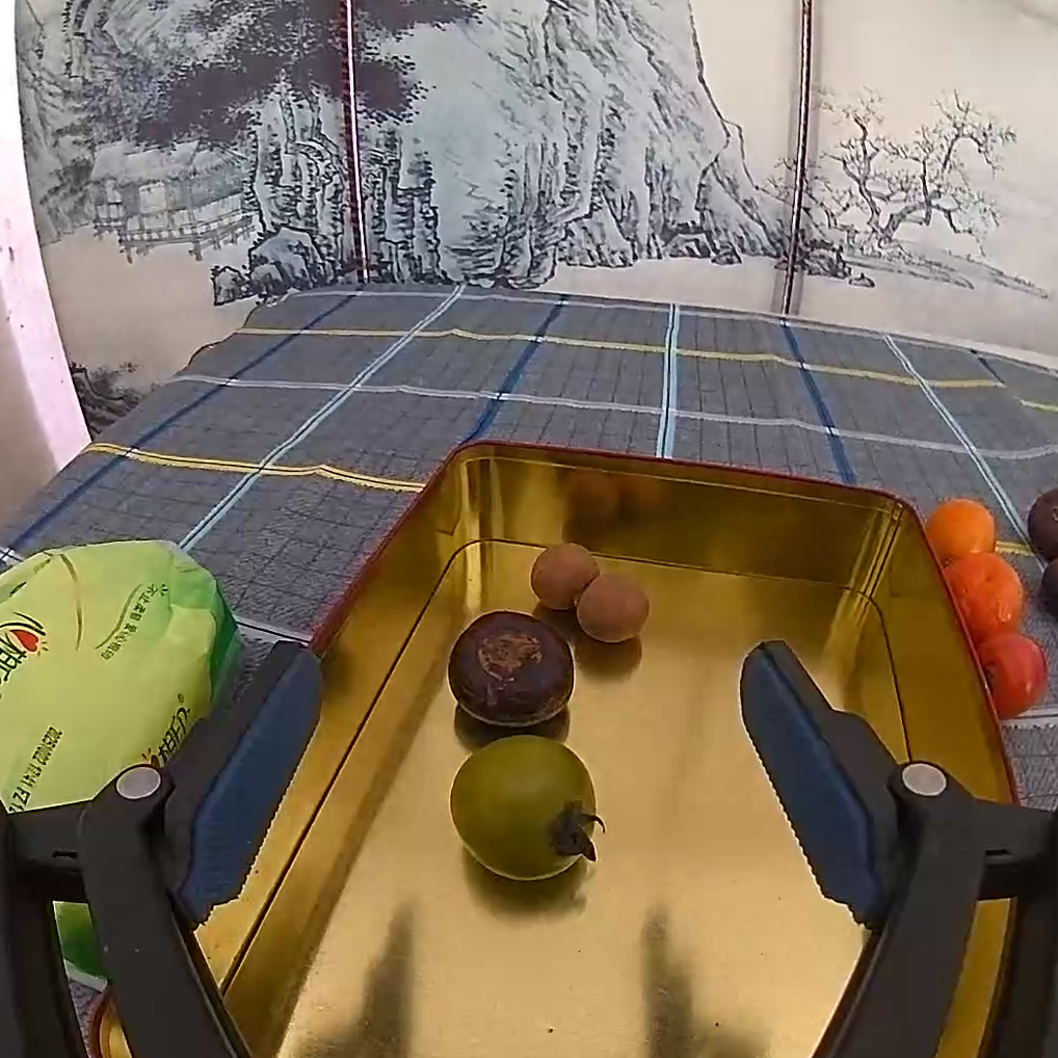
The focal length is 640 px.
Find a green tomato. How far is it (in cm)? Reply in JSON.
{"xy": [524, 804], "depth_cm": 13.2}
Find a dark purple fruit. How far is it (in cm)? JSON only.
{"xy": [511, 667], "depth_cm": 18.2}
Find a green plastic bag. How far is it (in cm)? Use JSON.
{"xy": [59, 688], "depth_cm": 12.1}
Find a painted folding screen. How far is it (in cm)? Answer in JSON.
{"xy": [537, 33], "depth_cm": 53.8}
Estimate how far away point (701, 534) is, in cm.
24.1
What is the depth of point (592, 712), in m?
0.193
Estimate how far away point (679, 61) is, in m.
0.550
